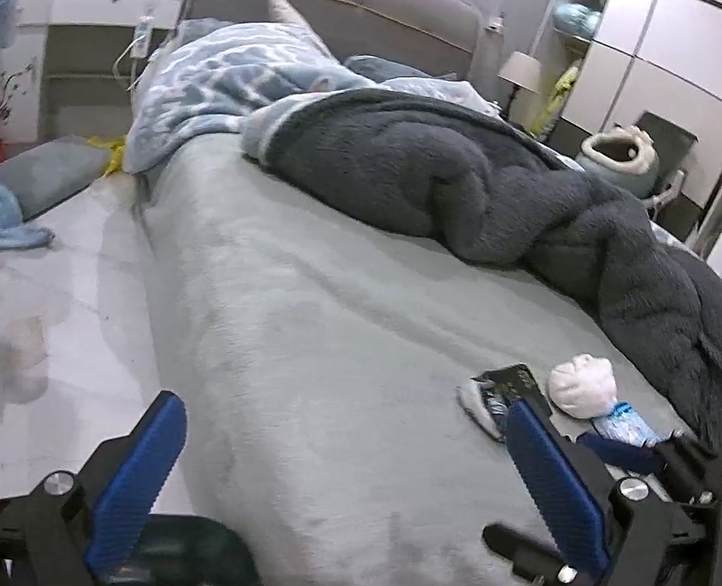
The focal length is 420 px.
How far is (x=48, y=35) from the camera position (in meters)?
0.982

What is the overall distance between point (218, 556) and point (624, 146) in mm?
2198

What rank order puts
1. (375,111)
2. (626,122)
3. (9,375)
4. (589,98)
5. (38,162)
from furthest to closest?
1. (589,98)
2. (626,122)
3. (38,162)
4. (9,375)
5. (375,111)

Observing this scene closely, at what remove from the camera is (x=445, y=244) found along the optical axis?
542mm

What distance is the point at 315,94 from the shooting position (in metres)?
0.509

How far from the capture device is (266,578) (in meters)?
0.264

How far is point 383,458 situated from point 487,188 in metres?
0.404

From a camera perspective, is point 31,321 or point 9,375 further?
point 31,321

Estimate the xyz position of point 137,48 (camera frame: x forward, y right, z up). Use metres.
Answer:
(1.096, -0.748, 0.826)

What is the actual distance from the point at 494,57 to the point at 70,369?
97.97 inches

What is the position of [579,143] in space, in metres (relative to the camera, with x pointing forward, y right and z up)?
(2.147, 1.310, 0.876)

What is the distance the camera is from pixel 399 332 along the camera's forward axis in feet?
1.171

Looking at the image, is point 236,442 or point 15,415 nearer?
point 236,442

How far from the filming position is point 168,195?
2.105ft

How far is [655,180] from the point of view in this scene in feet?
5.251

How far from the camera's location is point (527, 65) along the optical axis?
82.52 inches

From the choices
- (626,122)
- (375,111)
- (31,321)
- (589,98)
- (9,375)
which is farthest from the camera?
(589,98)

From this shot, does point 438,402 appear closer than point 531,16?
Yes

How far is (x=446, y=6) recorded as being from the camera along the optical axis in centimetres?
173.6

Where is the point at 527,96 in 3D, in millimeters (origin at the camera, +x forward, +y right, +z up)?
(2343, 1080, 1253)

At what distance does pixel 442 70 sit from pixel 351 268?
74.54 inches

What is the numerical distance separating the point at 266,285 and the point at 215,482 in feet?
0.620

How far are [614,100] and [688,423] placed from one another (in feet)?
7.371
